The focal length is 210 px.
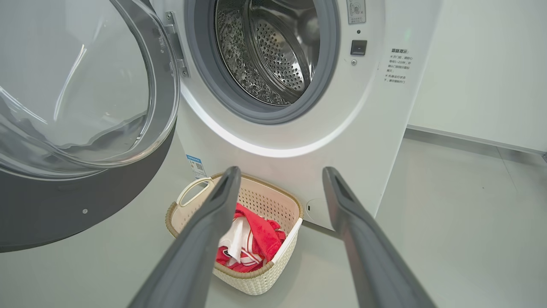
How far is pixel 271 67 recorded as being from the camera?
79.4 cm

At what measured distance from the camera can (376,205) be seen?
0.452 meters

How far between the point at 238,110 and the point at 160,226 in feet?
1.449

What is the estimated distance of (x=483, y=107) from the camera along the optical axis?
2.395ft

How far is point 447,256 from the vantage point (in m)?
0.518

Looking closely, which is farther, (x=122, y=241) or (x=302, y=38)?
(x=302, y=38)

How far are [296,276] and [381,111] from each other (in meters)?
0.409

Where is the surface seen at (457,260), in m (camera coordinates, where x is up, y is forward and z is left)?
(-0.226, 0.506, -0.463)

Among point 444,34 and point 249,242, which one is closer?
point 249,242

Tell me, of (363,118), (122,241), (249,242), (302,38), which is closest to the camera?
(363,118)

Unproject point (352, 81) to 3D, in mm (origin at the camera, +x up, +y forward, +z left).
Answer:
(150, 348, -132)

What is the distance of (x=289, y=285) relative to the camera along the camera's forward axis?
0.489 meters

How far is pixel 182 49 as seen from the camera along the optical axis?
46.8 cm

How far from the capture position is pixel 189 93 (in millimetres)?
528

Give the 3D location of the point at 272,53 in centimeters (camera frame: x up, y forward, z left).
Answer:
(44.3, 78.1, 0.7)

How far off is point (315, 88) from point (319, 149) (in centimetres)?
11.9

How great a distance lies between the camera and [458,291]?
17.73 inches

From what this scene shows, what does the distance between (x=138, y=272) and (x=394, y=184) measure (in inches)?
32.74

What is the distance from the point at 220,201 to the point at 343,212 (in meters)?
0.050

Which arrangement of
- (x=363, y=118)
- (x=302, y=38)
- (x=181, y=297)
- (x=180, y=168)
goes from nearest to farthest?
(x=181, y=297) → (x=363, y=118) → (x=302, y=38) → (x=180, y=168)

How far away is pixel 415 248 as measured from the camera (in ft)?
1.774

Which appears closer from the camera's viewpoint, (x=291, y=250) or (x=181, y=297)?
(x=181, y=297)

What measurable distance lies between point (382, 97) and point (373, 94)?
1.4 centimetres
